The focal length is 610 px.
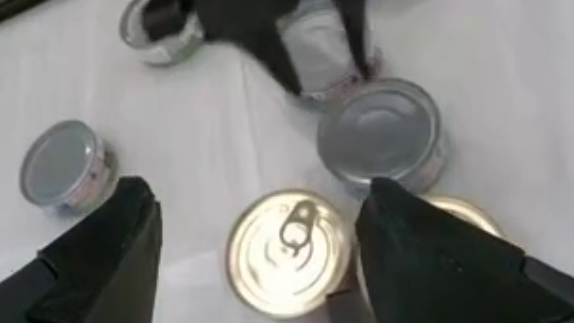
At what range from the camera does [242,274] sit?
1.376 ft

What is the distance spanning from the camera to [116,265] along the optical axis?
7.2 centimetres

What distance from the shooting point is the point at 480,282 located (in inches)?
2.85

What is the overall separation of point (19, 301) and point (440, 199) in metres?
0.358

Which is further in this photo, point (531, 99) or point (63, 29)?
point (63, 29)

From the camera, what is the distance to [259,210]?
0.432 meters

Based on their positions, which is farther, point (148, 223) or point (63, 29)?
point (63, 29)

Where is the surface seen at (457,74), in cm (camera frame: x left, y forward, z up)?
(-12.6, 47.7, 6.6)

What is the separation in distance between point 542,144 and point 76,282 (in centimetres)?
41.2

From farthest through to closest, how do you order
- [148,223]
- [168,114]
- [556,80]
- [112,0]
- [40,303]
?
1. [112,0]
2. [168,114]
3. [556,80]
4. [148,223]
5. [40,303]

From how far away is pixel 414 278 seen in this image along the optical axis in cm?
8.7

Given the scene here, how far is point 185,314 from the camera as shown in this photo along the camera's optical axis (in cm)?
46.9

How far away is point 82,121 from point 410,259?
1.680ft

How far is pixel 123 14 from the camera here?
0.608m

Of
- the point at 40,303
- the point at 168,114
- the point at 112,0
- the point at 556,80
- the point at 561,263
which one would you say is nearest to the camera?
the point at 40,303

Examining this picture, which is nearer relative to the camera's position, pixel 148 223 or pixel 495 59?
pixel 148 223

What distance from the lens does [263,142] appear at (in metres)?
0.514

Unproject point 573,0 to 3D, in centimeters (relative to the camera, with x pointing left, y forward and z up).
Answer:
(-20.7, 47.1, 11.9)

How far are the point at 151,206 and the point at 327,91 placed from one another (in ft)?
1.284

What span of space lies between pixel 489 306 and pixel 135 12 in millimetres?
585

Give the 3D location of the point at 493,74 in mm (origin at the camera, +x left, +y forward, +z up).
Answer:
(-148, 466, 65)

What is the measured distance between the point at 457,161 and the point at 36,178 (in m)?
0.364

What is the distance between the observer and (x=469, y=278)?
74mm
